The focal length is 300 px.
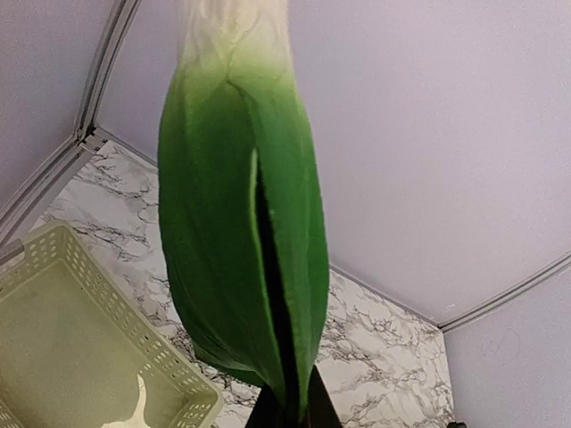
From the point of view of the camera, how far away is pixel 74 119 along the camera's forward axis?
461mm

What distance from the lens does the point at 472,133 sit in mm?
476

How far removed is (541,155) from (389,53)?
16.02 inches

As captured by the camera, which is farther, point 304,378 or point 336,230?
point 336,230

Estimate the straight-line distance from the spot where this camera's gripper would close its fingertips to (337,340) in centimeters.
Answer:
53.9

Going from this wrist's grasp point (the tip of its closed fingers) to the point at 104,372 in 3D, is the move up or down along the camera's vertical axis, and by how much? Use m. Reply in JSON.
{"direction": "down", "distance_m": 0.138}

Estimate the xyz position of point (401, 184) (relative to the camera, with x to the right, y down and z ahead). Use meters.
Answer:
(0.217, -0.071, 0.566)

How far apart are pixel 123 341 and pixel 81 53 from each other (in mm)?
443

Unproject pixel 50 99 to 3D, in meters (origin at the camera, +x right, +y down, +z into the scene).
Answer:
(-0.378, -0.189, 0.342)

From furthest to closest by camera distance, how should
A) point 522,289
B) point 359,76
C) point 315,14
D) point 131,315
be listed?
point 522,289 > point 359,76 > point 315,14 > point 131,315

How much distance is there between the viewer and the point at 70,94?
0.40 meters

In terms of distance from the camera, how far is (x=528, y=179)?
0.52 meters

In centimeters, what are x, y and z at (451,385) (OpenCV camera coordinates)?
(51.7, 53.3, 77.4)

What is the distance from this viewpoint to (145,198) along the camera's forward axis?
48.6cm

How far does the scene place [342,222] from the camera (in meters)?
0.64

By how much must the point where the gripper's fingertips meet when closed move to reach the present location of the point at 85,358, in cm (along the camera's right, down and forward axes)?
(-25.8, 11.9, 19.5)

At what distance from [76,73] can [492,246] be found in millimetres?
983

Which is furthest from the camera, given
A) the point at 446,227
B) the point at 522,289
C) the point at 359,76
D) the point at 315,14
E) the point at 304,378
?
the point at 522,289

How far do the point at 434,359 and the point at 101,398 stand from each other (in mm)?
866

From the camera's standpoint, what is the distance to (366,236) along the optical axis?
66.7 cm

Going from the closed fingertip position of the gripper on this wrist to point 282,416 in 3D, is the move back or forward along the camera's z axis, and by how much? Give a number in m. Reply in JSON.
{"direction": "back", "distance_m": 0.028}

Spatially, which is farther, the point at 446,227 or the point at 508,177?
the point at 446,227

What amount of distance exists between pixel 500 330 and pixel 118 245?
1.05 meters

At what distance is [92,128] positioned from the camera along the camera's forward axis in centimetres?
50.1

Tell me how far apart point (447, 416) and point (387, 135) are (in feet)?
2.58

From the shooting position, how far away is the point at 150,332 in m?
0.31

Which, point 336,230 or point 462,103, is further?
point 336,230
